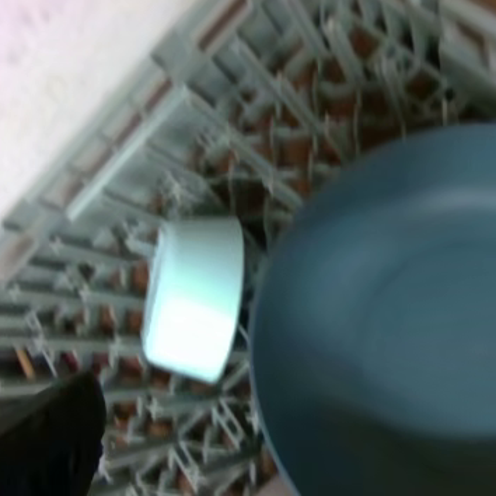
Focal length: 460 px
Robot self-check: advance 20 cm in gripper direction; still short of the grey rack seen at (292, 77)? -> Yes.
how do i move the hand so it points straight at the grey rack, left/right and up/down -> 2.2 cm to the left / 3.5 cm up.
